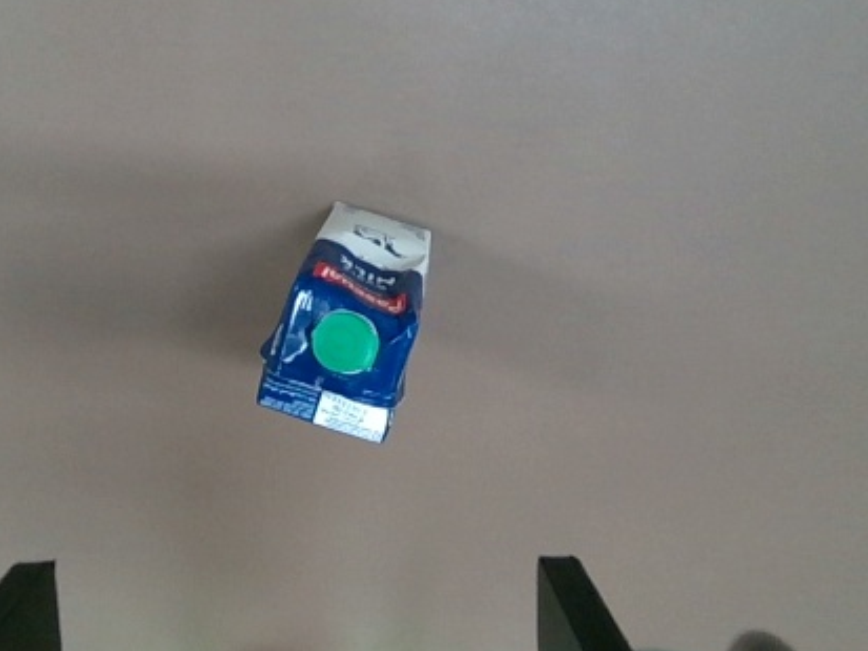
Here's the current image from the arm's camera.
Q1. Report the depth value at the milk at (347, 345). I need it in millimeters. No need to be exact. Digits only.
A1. 418

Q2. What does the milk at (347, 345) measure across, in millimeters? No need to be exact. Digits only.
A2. 70

